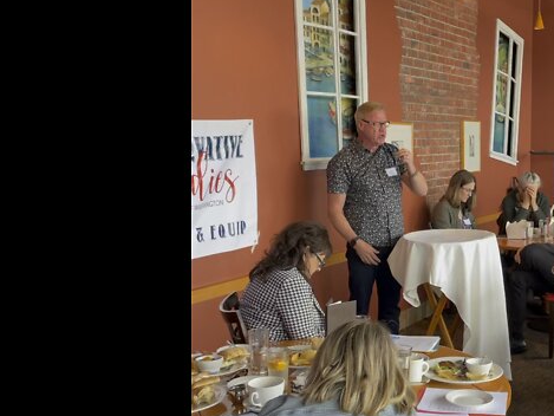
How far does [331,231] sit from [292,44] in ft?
3.85

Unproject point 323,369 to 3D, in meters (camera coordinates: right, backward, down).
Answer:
(0.11, -1.92, 0.38)

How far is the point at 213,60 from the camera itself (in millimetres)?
4267

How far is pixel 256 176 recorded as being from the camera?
4.64 meters

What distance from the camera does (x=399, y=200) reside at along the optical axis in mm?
4962

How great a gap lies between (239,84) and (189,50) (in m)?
3.95

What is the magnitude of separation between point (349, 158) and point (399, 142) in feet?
4.07

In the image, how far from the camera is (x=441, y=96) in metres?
6.63

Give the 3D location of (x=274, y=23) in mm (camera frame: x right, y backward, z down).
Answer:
(-6, -4699, -1031)

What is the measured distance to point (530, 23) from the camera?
8.48 meters

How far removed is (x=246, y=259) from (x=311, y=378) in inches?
107

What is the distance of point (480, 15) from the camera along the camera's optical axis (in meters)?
7.35

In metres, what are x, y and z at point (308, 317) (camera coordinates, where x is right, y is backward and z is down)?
(0.12, -3.23, 0.43)

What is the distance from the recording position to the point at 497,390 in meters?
2.47

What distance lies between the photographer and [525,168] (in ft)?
28.2

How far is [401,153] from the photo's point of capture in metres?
4.98

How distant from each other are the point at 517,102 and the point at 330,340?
6.84 metres
